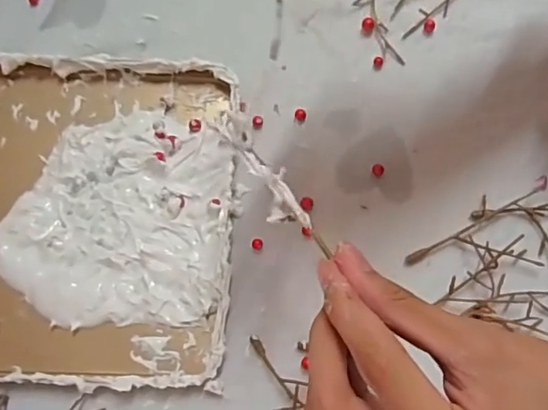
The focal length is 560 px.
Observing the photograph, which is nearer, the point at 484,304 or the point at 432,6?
the point at 484,304

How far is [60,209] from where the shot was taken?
1.106 feet

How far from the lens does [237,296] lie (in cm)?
31.6

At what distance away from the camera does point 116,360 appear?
0.310 m

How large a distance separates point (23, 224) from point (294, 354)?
17.1cm

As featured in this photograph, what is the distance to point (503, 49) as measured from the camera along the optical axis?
353 millimetres

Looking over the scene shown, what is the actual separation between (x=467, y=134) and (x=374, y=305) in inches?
6.96

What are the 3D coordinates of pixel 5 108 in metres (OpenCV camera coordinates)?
(-0.160, -0.056, 0.360)

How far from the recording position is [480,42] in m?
0.355

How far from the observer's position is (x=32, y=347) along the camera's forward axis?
31.5 cm

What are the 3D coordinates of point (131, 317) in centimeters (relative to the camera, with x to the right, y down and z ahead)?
(-7.9, 6.4, 31.5)

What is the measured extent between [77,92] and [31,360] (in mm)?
162

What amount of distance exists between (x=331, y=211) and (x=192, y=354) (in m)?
0.113

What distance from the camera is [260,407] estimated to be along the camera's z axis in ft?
0.949

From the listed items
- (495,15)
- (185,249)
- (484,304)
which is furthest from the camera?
(495,15)

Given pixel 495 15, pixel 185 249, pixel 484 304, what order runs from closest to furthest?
1. pixel 484 304
2. pixel 185 249
3. pixel 495 15

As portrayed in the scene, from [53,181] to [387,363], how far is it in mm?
243

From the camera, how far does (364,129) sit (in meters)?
0.342

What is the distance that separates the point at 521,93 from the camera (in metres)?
0.343

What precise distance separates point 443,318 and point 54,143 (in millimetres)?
259

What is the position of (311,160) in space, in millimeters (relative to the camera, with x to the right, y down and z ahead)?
(23, -26, 338)

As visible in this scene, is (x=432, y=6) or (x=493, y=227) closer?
(x=493, y=227)

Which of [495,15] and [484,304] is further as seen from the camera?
[495,15]
